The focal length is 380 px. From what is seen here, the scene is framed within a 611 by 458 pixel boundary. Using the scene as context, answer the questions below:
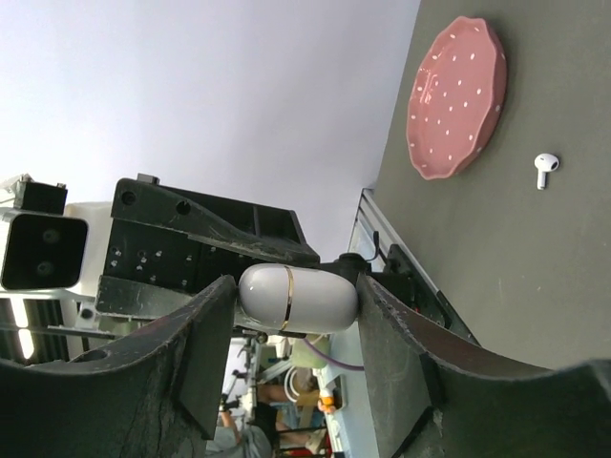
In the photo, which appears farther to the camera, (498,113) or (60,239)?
(498,113)

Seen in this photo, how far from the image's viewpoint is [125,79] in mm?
635

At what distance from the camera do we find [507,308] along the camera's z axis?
14.81 inches

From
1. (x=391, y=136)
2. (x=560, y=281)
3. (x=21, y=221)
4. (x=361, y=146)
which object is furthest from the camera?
(x=361, y=146)

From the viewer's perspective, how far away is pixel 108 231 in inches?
8.73

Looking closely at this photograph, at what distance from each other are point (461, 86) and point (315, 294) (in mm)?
428

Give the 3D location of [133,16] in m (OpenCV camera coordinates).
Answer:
(-0.277, -0.346, 0.594)

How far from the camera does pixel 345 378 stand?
0.831 metres

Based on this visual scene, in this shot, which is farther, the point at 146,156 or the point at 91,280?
the point at 146,156

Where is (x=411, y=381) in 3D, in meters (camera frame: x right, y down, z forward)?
(0.021, 0.030, 0.074)

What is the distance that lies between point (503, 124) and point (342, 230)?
48.4 centimetres

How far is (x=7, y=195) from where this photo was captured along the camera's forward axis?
0.653 ft

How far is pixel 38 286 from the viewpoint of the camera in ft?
0.654

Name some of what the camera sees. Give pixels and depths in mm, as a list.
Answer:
- pink plate (456, 95): 468 mm

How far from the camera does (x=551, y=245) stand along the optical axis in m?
0.328

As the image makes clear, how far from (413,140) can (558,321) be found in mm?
325

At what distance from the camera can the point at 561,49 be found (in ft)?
1.077

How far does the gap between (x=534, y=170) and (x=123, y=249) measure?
14.03 inches
